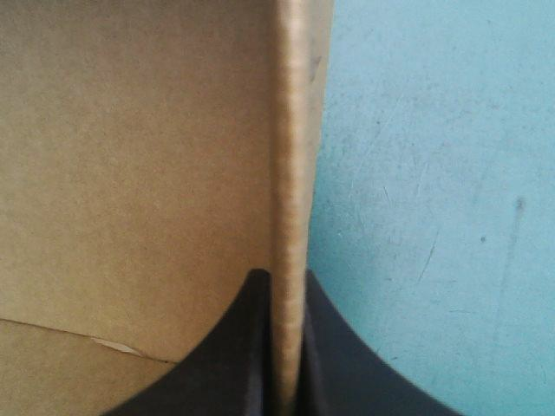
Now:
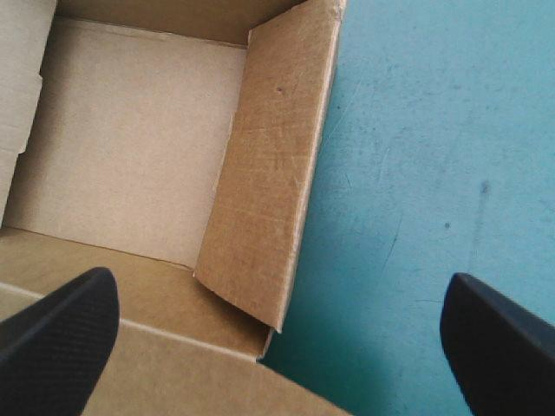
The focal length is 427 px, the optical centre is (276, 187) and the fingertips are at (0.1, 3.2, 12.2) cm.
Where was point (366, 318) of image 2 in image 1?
[401, 327]
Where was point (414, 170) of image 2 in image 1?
[451, 185]
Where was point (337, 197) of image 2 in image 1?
[375, 209]
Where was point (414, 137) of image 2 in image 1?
[453, 153]
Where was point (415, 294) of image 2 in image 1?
[450, 305]
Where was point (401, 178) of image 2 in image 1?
[439, 193]
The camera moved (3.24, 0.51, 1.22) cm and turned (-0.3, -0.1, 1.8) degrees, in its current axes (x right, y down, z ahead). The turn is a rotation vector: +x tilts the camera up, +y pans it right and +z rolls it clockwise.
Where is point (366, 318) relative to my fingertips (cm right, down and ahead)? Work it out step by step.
Match in image 1: (401, 327)
Lens distortion: small
Corrected for the turn = (401, 327) rotated by (0.3, 0.1, -1.8) degrees = (406, 321)
Disparity in x = 406 − 366 = 40 px
Pixels from centre = 406 − 276 = 130 px
Depth = (focal length × move right − pixels from centre × move ahead) ÷ disparity = (427 × 3.24 − 130 × 1.22) ÷ 40 = (1383.48 − 158.6) ÷ 40 = 1224.88 ÷ 40 = 30.6 cm
Right of the camera = (x − centre x) × depth ÷ focal length = (366 − 276) × 30.6 ÷ 427 = 6.4 cm
Down from the camera = (y − centre y) × depth ÷ focal length = (318 − 187) × 30.6 ÷ 427 = 9.4 cm
From the fingertips = (right, down, depth) − fingertips = (6.4, 9.4, 30.6) − (0.1, 3.2, 12.2) = (6.3, 6.2, 18.4) cm
If I closed now, would that point be between the fingertips? no
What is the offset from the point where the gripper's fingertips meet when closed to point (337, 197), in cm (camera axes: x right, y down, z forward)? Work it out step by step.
Match in image 1: (375, 209)
Lens distortion: small
Corrected for the turn = (375, 209) rotated by (0.3, 0.1, -1.8) degrees = (376, 204)
Disparity in x = 376 − 337 = 39 px
Pixels from centre = 376 − 276 = 100 px
Depth = (focal length × move right − pixels from centre × move ahead) ÷ disparity = (427 × 3.24 − 100 × 1.22) ÷ 39 = (1383.48 − 122) ÷ 39 = 1261.48 ÷ 39 = 32.3 cm
Right of the camera = (x − centre x) × depth ÷ focal length = (337 − 276) × 32.3 ÷ 427 = 4.6 cm
Down from the camera = (y − centre y) × depth ÷ focal length = (197 − 187) × 32.3 ÷ 427 = 0.8 cm
From the fingertips = (right, down, depth) − fingertips = (4.6, 0.8, 32.3) − (0.1, 3.2, 12.2) = (4.5, -2.4, 20.1) cm
If I closed now, would that point be between the fingertips? no
